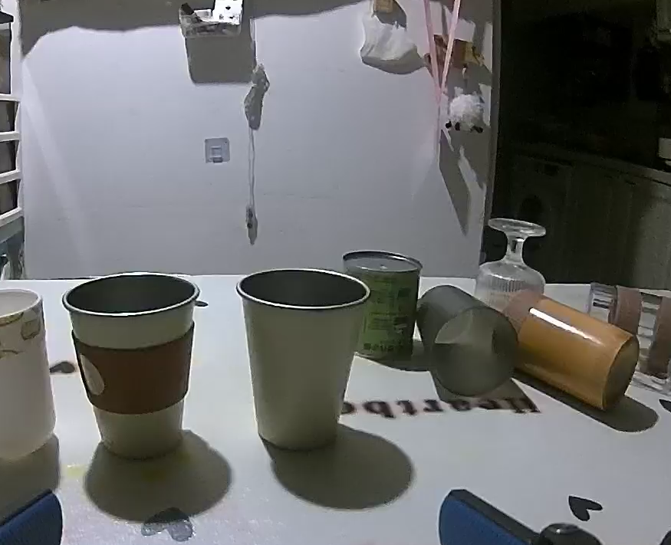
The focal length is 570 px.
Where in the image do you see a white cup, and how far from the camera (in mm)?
(2, 373), 294 mm

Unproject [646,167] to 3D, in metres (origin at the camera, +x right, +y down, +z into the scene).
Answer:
(1.365, -0.499, 2.210)

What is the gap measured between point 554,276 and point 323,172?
75.74 inches

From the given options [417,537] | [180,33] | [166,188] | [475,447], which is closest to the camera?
[417,537]

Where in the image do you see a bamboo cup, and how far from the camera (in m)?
[573, 348], 0.451 m

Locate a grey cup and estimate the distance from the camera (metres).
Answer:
(465, 339), 0.453 metres

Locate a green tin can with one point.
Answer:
[380, 304]

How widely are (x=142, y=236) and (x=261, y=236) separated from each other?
0.286 meters

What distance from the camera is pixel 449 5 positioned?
1.266 metres

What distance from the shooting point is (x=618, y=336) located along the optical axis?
1.431 feet

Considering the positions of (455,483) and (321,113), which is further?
(321,113)

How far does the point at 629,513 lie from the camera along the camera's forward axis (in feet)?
1.030

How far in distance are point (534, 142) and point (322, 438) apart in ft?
10.051

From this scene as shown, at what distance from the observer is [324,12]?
124.3 cm

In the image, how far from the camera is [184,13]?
1.162 meters

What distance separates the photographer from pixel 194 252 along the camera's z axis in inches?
53.09

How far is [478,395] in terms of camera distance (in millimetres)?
463

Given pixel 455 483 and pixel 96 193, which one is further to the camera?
pixel 96 193

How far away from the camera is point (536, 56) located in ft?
10.065

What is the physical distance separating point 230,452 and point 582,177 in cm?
272.2

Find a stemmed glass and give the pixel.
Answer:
[511,265]

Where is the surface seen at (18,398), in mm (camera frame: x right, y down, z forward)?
(-194, 74, 305)

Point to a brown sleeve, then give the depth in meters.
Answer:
(136, 364), 0.314 meters
